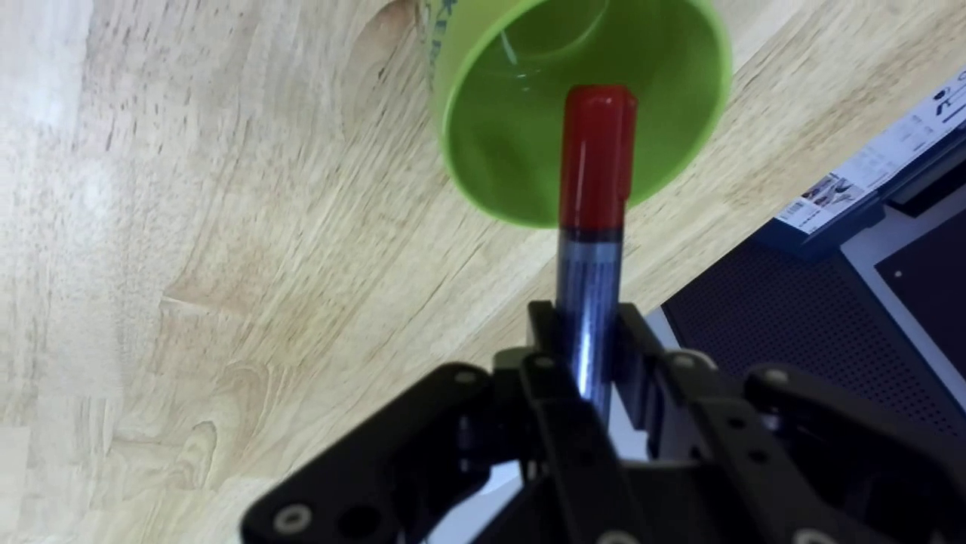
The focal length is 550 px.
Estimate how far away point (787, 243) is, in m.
0.781
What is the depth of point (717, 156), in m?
0.317
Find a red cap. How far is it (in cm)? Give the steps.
Location: (601, 104)
Opposite edges: (592, 229), (603, 85)
Size in the image = √((603 - 592)² + (229 - 85)²) = 144 px
Actual size ≈ 3.7 cm
Distance = focal length × actual size / size in the image = 550 × 3.7 / 144 = 14.1 cm
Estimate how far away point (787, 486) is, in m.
0.080
